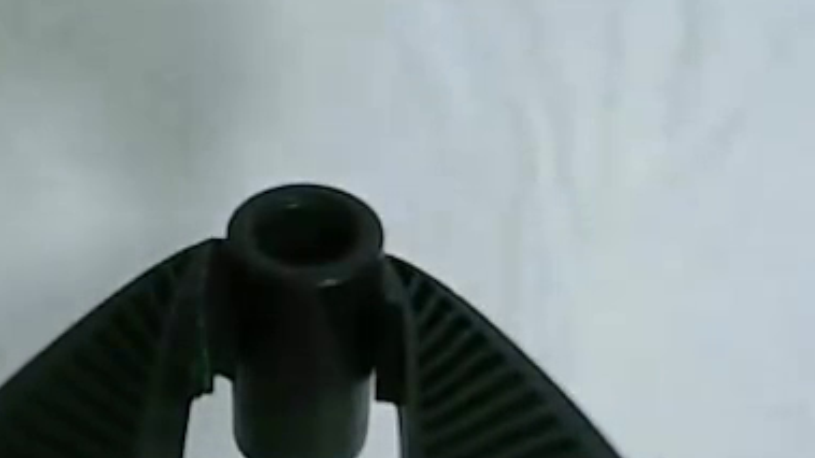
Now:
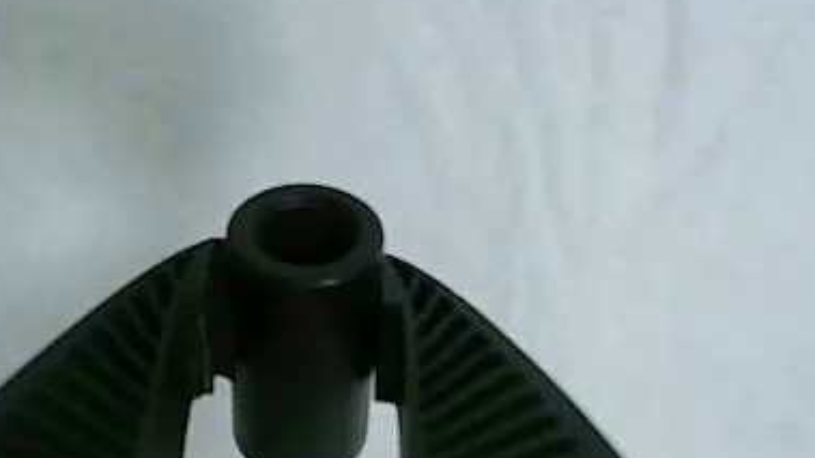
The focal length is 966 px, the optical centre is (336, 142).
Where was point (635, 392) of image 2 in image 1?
[640, 377]
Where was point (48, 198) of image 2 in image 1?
[54, 181]
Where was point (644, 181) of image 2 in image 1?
[651, 166]
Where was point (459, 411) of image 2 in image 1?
on the gripper
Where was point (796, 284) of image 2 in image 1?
[802, 270]
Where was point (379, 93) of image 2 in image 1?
[387, 76]
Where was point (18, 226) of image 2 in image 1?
[24, 209]
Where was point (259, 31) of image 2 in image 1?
[267, 13]
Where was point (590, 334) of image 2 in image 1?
[596, 319]
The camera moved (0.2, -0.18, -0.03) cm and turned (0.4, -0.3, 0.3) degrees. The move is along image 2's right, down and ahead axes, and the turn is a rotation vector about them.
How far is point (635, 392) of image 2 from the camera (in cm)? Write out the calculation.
In image 1: (640, 377)
Lens distortion: small
Without the rotation = (640, 377) rotated by (-0.4, 0.3, -0.3) degrees = (647, 383)
Shift in x = 647 - 635 = 12 px
Pixels from centre = 647 - 336 = 311 px
Depth = (focal length × move right - pixels from centre × move ahead) / shift = (966 × 0.2 - 311 × (-0.03)) / 12 = (193.2 - (-9.33)) / 12 = 202.53 / 12 = 16.9 cm
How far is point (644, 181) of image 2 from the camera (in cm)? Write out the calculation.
In image 1: (651, 166)
Lens distortion: small
Without the rotation = (651, 166) rotated by (-0.4, 0.3, -0.3) degrees = (657, 171)
Shift in x = 657 - 644 = 13 px
Pixels from centre = 657 - 336 = 321 px
Depth = (focal length × move right - pixels from centre × move ahead) / shift = (966 × 0.2 - 321 × (-0.03)) / 13 = (193.2 - (-9.63)) / 13 = 202.83 / 13 = 15.6 cm
